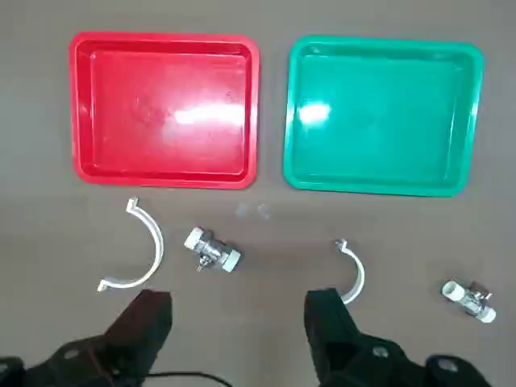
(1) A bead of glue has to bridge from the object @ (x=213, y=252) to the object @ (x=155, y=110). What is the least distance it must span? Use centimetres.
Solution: 7.3
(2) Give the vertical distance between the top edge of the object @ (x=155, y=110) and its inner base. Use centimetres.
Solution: 1.8
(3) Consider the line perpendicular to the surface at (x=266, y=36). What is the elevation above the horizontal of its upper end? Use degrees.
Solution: 90
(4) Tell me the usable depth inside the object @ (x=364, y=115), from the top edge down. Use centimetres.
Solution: 2.2
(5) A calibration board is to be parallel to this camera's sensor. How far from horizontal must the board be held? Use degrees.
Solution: 7
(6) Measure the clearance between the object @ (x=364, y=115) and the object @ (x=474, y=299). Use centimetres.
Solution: 17.0
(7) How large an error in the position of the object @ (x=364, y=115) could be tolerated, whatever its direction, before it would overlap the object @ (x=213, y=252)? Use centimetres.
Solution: 15.5
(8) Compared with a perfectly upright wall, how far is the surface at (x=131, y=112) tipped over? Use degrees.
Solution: 90
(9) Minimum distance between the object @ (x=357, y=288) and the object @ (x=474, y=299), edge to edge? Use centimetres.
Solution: 15.8
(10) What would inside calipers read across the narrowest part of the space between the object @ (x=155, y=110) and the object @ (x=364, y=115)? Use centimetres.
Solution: 5.1
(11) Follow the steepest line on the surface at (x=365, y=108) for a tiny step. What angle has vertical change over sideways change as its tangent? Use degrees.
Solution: 0
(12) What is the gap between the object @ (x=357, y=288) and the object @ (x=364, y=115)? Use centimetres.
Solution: 9.3
